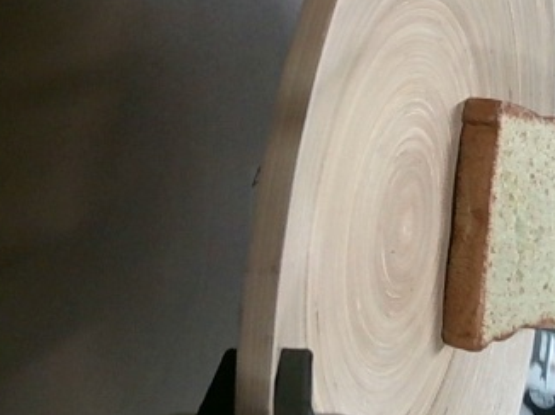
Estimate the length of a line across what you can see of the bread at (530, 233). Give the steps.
True size ≈ 10.1 cm
Edge pixels: (522, 329), (542, 115)
Size in pixels = √((542 - 522)² + (329 - 115)²) = 215 px
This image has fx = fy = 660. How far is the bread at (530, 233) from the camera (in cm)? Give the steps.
Depth = focal length · true size / size in pixels = 660 · 10.1 / 215 = 31.0 cm
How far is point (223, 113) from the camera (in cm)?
28.9
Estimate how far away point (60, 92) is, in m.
0.201
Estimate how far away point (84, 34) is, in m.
0.207
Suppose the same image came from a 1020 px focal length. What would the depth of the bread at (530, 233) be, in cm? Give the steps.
Depth = focal length · true size / size in pixels = 1020 · 10.1 / 215 = 47.9 cm
